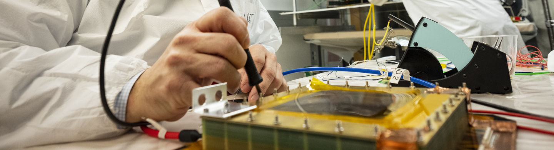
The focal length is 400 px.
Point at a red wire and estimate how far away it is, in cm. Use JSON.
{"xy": [156, 132], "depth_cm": 46.4}
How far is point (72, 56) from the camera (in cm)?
51.7
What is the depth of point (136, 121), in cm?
49.9
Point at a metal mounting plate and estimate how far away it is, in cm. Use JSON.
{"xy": [216, 103], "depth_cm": 41.4}
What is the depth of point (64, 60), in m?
0.514
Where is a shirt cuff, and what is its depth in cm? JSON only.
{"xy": [124, 99], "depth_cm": 48.4}
